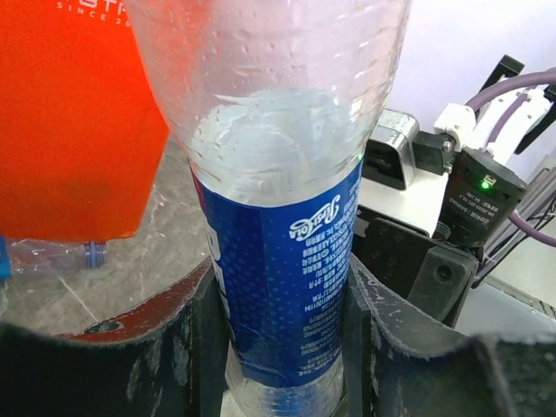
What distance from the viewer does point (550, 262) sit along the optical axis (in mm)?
883

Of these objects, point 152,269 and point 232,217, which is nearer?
point 232,217

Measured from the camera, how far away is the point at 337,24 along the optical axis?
0.063 metres

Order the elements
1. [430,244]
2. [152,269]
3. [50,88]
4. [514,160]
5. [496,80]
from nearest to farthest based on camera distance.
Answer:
1. [430,244]
2. [50,88]
3. [496,80]
4. [152,269]
5. [514,160]

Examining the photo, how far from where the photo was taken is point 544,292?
913mm

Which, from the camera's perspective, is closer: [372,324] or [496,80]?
[372,324]

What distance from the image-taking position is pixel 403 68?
2.253ft

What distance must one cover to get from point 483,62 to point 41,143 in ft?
2.187

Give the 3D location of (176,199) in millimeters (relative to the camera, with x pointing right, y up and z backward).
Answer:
(-173, 16, -686)

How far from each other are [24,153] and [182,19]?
0.440m

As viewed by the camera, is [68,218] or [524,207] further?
[524,207]

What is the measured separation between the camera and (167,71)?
0.236 feet

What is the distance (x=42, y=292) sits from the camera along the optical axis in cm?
46.6

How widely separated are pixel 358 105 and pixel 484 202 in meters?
0.199

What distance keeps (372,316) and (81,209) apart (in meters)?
0.499

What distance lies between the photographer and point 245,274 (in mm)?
95

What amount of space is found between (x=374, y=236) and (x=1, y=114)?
378 millimetres

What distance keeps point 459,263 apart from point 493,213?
3.00 inches

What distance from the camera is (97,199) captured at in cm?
50.3

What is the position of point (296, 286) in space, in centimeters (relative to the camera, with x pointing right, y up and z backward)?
(0.5, -1.9, -9.6)

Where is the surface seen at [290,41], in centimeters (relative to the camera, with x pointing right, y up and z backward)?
(0.2, 2.7, -6.3)

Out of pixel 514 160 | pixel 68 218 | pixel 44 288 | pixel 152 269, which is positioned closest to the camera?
pixel 44 288

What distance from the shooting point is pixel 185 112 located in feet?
0.246
